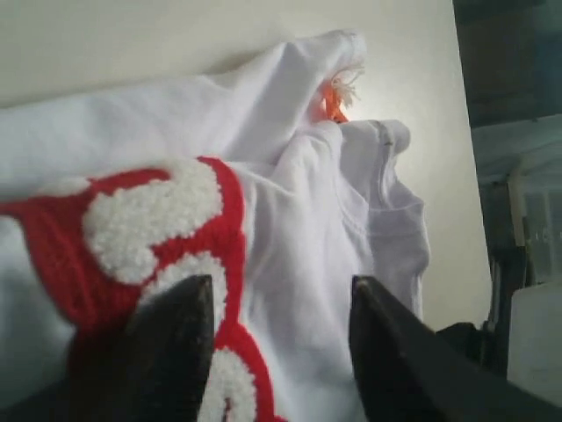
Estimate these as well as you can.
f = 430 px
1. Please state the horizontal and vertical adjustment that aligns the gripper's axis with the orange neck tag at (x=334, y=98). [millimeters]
Right: 30 millimeters; up: 34 millimeters.
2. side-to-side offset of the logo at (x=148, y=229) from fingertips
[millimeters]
Left: 32 millimeters.
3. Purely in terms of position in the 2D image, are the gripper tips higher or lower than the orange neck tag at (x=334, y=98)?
Lower.
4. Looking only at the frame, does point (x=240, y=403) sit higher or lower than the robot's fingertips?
Lower.
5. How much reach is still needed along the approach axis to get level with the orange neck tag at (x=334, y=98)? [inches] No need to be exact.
6 inches.
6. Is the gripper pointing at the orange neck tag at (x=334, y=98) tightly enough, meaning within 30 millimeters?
No.
